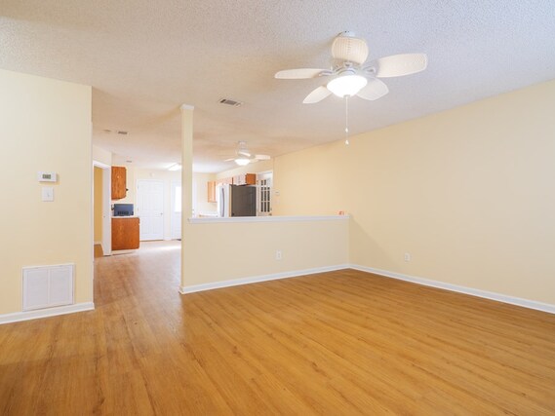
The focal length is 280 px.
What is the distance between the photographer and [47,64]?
2639 millimetres

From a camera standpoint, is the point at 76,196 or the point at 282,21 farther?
the point at 76,196

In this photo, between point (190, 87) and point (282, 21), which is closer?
point (282, 21)

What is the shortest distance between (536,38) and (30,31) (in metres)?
3.89

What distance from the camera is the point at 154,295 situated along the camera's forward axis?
3630mm

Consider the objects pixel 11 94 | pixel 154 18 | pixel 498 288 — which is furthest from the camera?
pixel 498 288

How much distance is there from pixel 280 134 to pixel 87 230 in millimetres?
3374

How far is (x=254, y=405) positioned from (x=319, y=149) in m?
5.13

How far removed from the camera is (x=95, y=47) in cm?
236

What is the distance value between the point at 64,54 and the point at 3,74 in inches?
32.9

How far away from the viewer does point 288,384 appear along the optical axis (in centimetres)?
178

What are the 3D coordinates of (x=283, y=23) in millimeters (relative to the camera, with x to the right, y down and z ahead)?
(44, -1334, 2060)

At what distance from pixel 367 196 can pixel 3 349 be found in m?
4.75

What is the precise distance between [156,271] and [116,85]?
3.14 metres

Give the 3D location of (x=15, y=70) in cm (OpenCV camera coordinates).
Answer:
(-251, -132, 275)

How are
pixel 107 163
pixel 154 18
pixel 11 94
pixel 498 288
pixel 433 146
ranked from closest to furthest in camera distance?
pixel 154 18
pixel 11 94
pixel 498 288
pixel 433 146
pixel 107 163

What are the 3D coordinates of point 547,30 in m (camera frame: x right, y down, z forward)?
(2.03, -1.33, 2.12)

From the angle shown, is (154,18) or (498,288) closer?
(154,18)

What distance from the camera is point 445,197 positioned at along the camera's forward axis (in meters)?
3.85

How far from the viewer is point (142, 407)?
61.6 inches

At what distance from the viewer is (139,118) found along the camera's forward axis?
4179 millimetres

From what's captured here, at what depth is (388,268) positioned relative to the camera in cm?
455

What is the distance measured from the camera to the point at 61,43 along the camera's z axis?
90.9 inches
